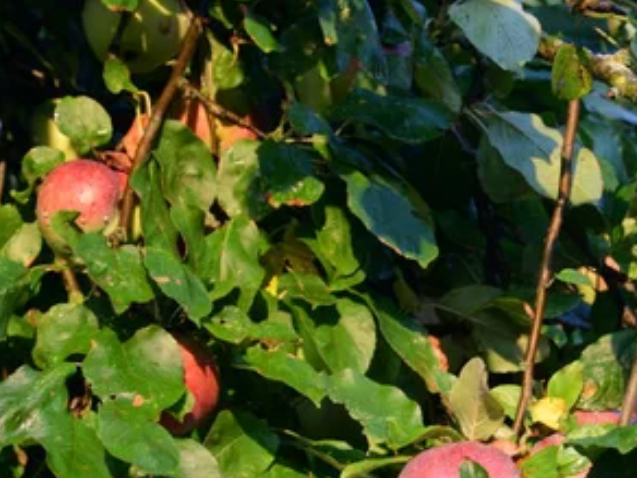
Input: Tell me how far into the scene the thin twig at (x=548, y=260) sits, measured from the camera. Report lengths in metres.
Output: 1.35
